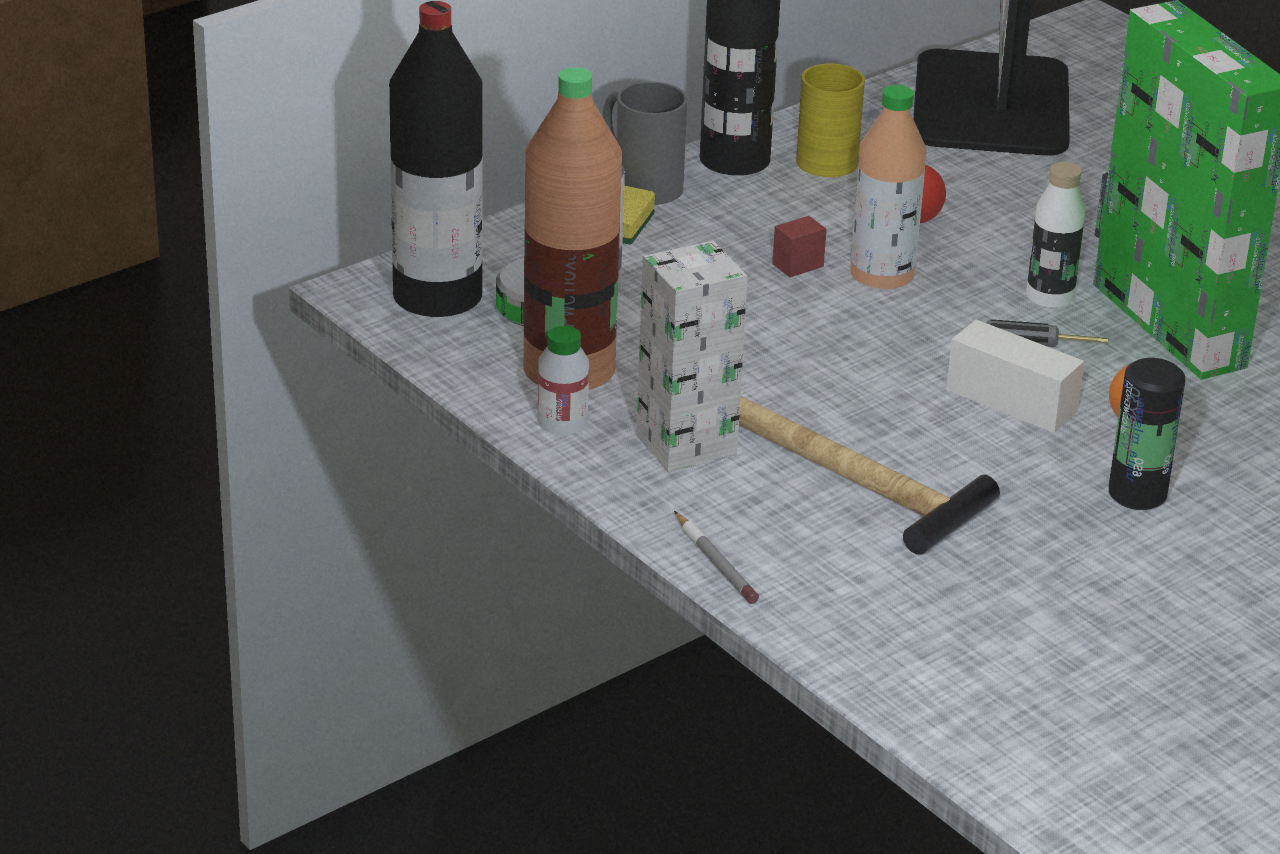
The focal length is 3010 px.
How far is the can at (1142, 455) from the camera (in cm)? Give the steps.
Actual size ≈ 14.1 cm
Edges: (1134, 509), (1158, 358)
Apparent size = √((1158 - 1134)² + (509 - 358)²) = 153 px
Distance = focal length · actual size / apparent size = 3010 · 14.1 / 153 = 277.4 cm
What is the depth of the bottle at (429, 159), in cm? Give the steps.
Actual size ≈ 8.7 cm
Edges: (390, 159), (482, 159)
Apparent size = 482 - 390 = 92 px
Distance = focal length · actual size / apparent size = 3010 · 8.7 / 92 = 284.6 cm
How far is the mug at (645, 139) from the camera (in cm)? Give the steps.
Actual size ≈ 11.4 cm
Edges: (645, 82), (645, 189)
Apparent size = 189 - 82 = 107 px
Distance = focal length · actual size / apparent size = 3010 · 11.4 / 107 = 320.7 cm
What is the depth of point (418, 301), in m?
2.932
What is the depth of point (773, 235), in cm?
308.9
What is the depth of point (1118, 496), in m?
2.703
